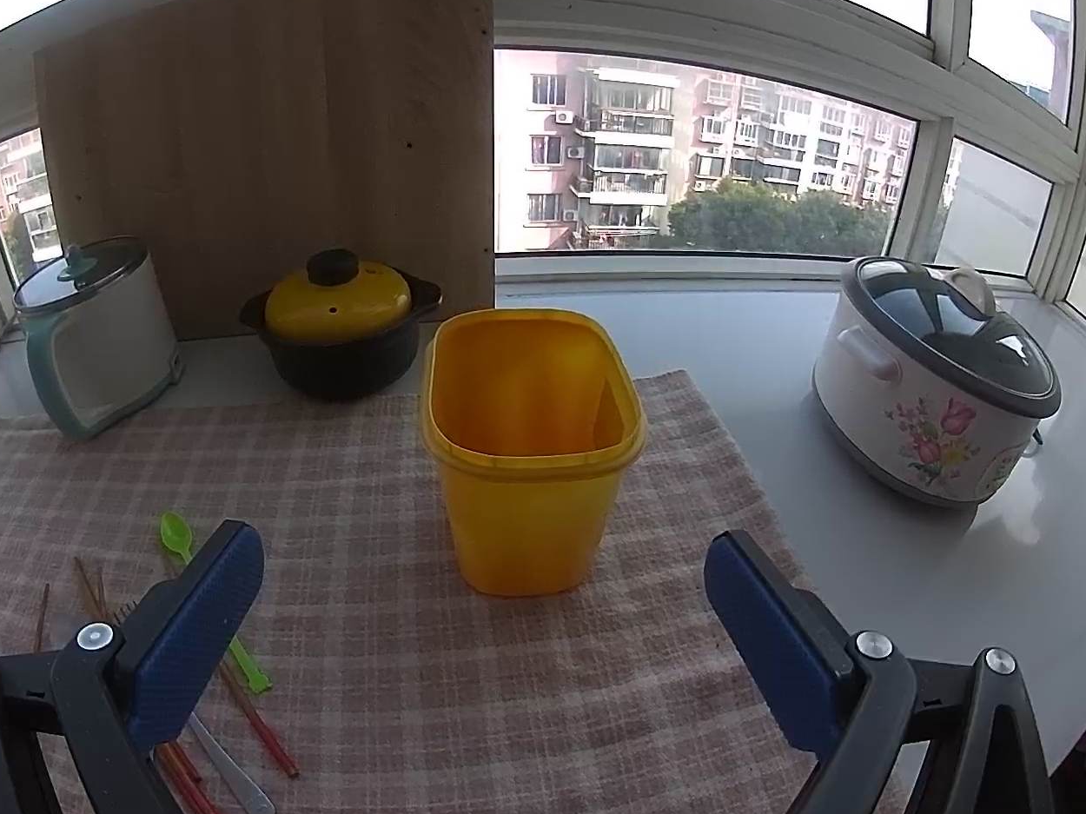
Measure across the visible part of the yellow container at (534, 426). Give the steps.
True span ≈ 18.7 cm
Edges: (499, 310), (578, 583)
Apparent span = √((578 - 499)² + (583 - 310)²) = 284 px
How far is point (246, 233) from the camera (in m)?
0.547
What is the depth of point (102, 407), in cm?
44.6
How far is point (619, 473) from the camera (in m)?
0.252
